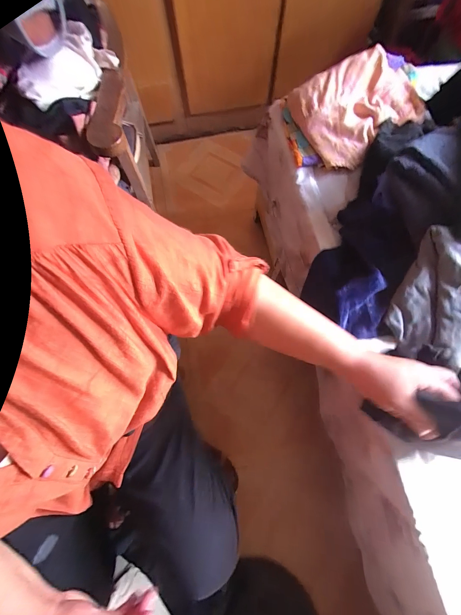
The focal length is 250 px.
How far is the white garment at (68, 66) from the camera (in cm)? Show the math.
Edge pixels: (24, 97), (89, 32)
Physical size ≈ 17.3 cm
Size in pixels = √((89 − 24)² + (97 − 32)²) = 92 px
Depth = focal length × physical size / size in pixels = 250 × 17.3 / 92 = 47.0 cm
